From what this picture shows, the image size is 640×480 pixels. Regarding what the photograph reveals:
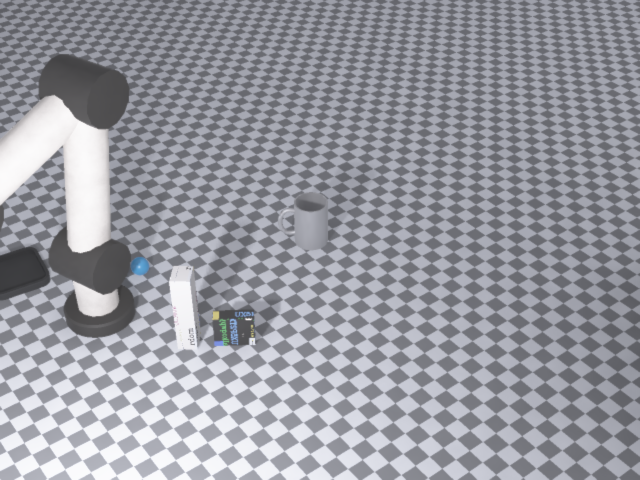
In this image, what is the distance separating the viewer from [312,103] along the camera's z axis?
2656 mm

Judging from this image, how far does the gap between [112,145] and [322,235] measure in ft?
2.257

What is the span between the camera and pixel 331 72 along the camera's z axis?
9.164 feet

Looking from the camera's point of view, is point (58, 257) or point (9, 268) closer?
point (58, 257)

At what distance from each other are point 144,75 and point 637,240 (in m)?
1.446

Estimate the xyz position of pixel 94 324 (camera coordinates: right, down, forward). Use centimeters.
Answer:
(-44.8, 16.8, 191.6)

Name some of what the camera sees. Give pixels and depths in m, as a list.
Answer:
- mug [308, 221]: 2.103 m
- box [185, 307]: 1.839 m

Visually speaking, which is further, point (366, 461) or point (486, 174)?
point (486, 174)

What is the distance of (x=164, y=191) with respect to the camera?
233.1 centimetres

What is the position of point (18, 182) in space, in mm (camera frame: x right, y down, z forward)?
(-538, -103, 1720)

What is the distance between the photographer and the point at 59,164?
2424 mm

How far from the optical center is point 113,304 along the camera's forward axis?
6.374 ft

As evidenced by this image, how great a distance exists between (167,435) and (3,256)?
0.645 m

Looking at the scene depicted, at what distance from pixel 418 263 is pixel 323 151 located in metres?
0.494

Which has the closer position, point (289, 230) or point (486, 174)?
point (289, 230)

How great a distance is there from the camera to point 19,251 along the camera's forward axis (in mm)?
2127

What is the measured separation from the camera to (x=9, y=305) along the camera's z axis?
2012 mm

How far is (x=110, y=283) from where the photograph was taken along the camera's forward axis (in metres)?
1.880
